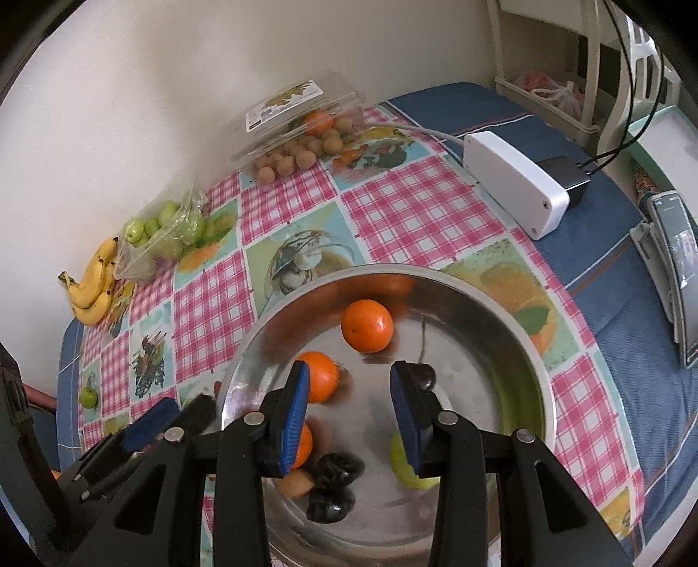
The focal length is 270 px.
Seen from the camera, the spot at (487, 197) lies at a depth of 22.1 cm.
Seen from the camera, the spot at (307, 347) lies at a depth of 21.1 cm.
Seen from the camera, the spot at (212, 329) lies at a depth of 25.6 cm.
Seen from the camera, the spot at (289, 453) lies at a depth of 7.1 cm.
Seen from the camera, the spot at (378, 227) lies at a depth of 24.3 cm.
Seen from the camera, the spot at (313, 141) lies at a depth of 29.8 cm.
